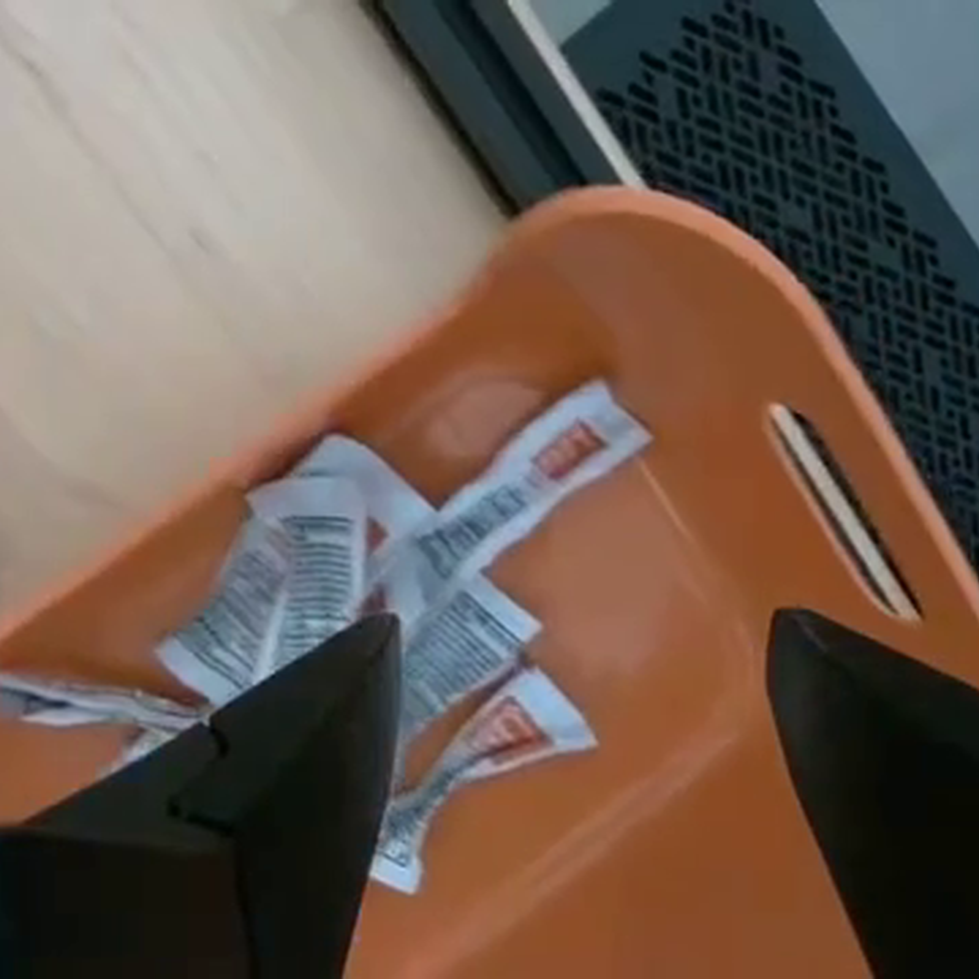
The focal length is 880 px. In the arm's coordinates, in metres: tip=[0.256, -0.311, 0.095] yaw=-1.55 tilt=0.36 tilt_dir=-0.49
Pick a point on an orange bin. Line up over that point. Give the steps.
Orange bin: pixel (711, 352)
Going straight down, the gripper lands at: (474, 563)
Error right in the picture ≈ 0.032 m
Error up in the picture ≈ 0.040 m
Picture right, in the arm's axes = (cos(yaw), sin(yaw)) = (cos(-1.55), sin(-1.55)) = (0.021, -1.000)
Picture up, in the arm's axes = (-sin(yaw), cos(yaw)) = (1.000, 0.021)
Move = error right * picture right + error up * picture up = 0.032 * (0.021, -1.000) + 0.040 * (1.000, 0.021) = (0.041, -0.031) m
Goal = tip + move = (0.256, -0.311) + (0.041, -0.031) = (0.297, -0.342) m
Distance to move = sqrt(0.041^2 + (-0.031)^2) = 0.051 m
Lined up before moving (within 0.02 m)? 0.051 >= 0.02, so no
